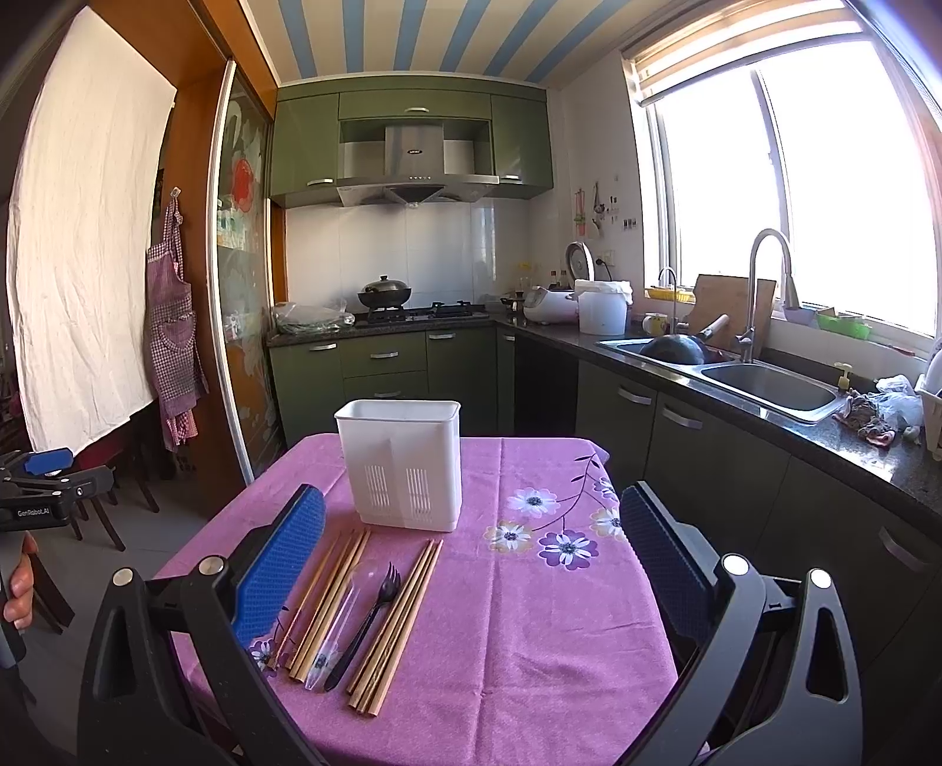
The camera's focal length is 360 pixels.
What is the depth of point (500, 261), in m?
2.490
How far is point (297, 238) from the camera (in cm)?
211.0
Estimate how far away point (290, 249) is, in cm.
211.8
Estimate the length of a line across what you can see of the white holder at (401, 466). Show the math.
Physical span ≈ 16.8 cm
Edges: (398, 399), (398, 528)
Apparent span = 528 - 399 = 129 px
